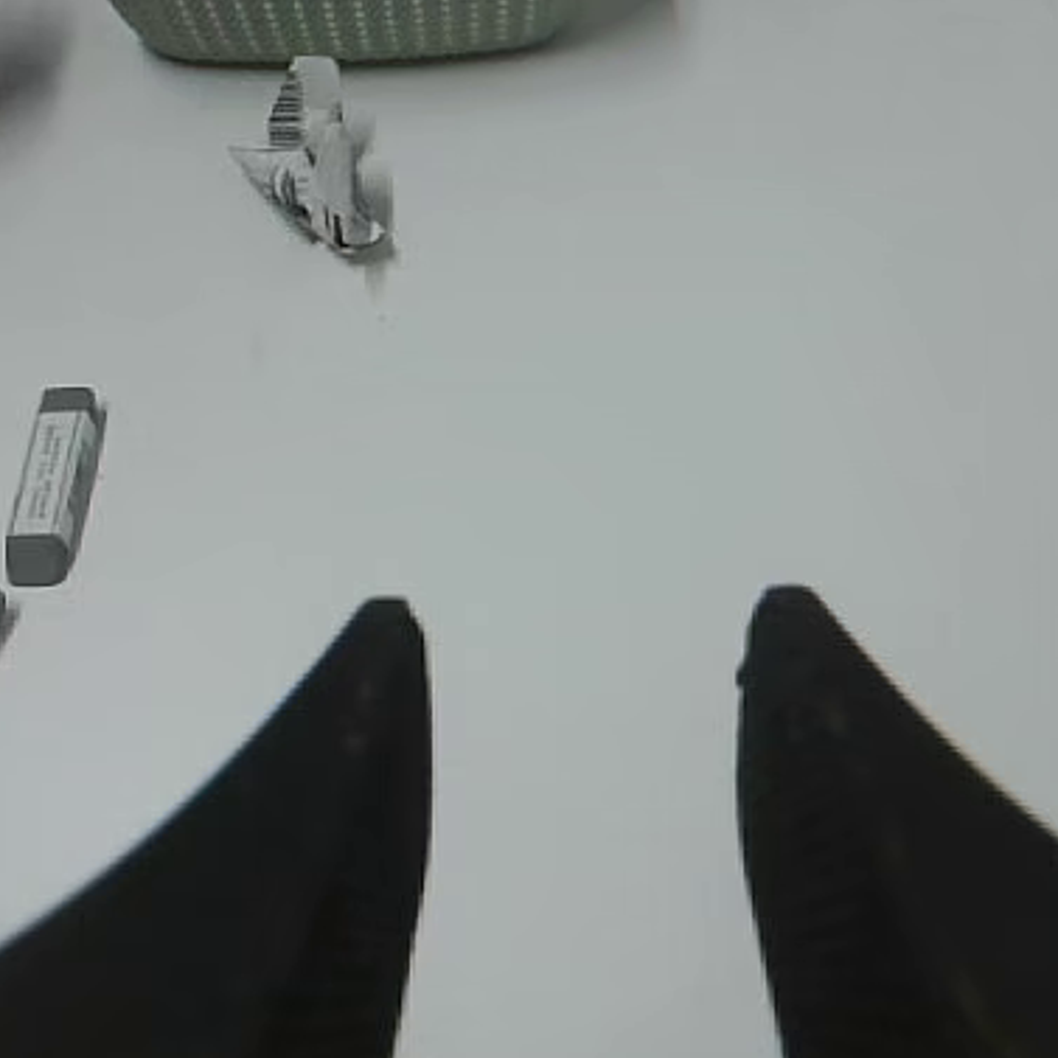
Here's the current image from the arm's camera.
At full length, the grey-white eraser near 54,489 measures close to 6.1 centimeters.
